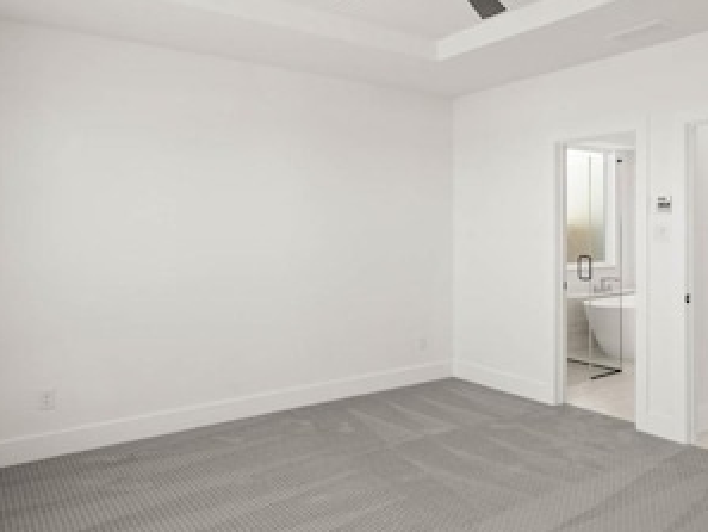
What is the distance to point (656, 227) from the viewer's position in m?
4.16

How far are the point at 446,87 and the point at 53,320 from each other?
11.4 feet

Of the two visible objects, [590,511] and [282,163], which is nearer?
[590,511]

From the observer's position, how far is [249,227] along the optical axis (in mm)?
4991

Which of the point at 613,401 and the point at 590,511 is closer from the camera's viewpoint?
the point at 590,511

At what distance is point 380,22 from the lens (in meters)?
4.31

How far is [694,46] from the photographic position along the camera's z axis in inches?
151

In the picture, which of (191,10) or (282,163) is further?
(282,163)

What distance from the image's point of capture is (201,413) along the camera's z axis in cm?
483

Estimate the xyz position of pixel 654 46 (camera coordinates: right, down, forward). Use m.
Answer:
(2.05, -1.49, 4.07)

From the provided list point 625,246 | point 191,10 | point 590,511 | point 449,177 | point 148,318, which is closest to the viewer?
point 590,511

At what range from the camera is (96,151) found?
441 cm

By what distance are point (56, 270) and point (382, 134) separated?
2.69 metres

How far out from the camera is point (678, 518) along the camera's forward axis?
9.89ft

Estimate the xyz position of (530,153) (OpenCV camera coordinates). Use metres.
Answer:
(1.48, -0.93, 5.15)

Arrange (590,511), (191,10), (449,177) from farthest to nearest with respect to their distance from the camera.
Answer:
(449,177)
(191,10)
(590,511)

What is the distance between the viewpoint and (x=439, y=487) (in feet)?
11.6

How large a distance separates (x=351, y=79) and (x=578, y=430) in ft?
10.7

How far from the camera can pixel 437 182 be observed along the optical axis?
5.92 m

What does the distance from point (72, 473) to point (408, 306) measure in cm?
285

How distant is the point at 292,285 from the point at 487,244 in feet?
5.81

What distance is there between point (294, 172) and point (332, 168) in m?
0.34

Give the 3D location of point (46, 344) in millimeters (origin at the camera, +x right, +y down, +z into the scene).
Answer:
(-1851, 471, 4332)
